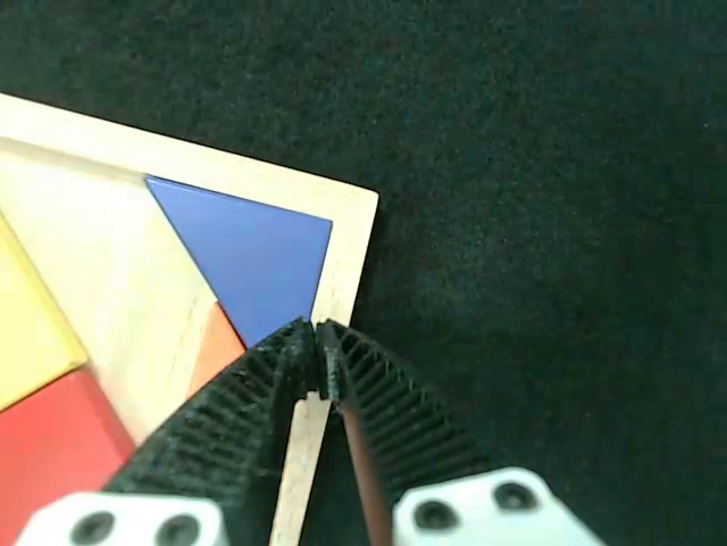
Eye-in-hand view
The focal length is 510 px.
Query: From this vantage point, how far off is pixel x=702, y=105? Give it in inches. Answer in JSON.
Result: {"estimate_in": 6.0}
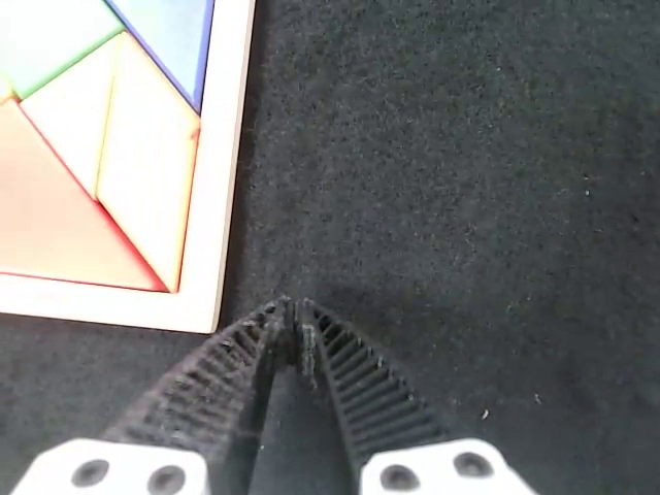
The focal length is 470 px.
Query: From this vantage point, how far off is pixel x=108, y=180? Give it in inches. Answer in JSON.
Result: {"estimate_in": 5.3}
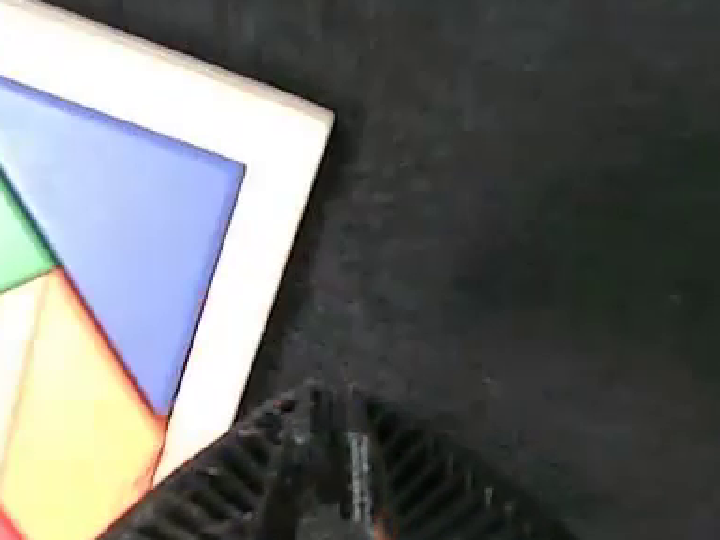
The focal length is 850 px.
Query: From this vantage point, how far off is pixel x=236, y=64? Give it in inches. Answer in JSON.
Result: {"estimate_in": 5.2}
